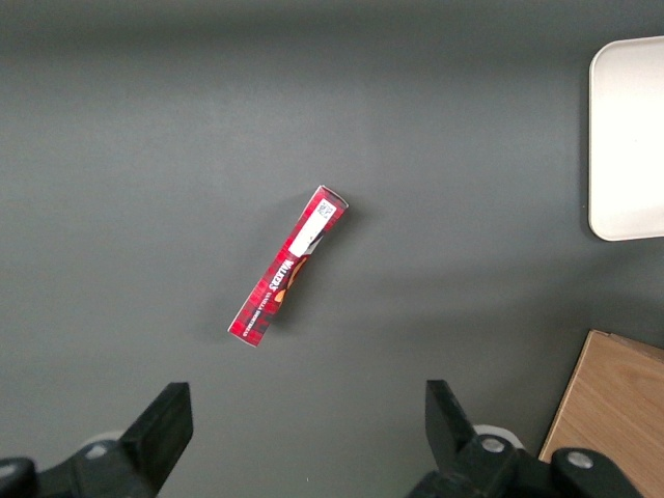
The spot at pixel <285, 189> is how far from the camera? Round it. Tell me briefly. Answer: About 54 cm.
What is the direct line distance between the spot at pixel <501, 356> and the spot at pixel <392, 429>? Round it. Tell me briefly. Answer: Around 20 cm, point to point.
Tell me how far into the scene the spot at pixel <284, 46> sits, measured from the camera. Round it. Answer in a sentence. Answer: It's about 52 cm away.
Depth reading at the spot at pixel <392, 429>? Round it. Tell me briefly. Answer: 61 cm, roughly.
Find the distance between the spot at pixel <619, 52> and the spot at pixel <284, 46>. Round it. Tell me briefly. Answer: Around 44 cm.
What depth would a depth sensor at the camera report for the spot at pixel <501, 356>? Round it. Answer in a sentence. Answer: The camera is 59 cm from the spot at pixel <501, 356>.
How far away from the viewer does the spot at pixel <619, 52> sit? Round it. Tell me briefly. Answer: Around 52 cm.
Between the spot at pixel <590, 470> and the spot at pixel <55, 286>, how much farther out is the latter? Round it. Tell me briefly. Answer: Roughly 47 cm farther from the camera.
